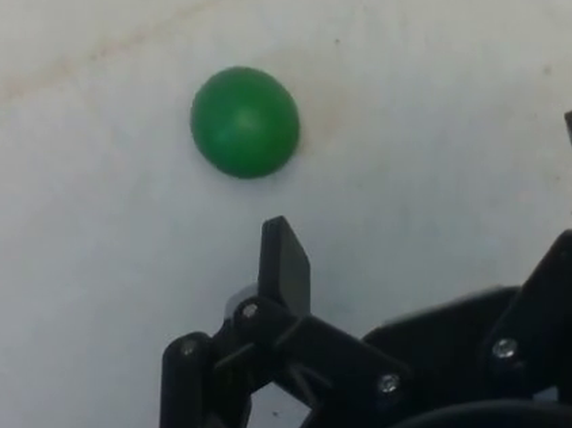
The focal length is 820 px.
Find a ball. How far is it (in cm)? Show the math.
Location: (244, 121)
Opposite edges: (205, 83), (285, 163)
Size in the image = √((285 - 205)² + (163 - 83)²) = 113 px
Actual size ≈ 4.3 cm
Distance from the camera = focal length · actual size / size in the image = 820 · 4.3 / 113 = 31.2 cm
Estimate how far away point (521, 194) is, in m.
0.36
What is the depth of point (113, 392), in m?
0.41
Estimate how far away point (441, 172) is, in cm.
35.9
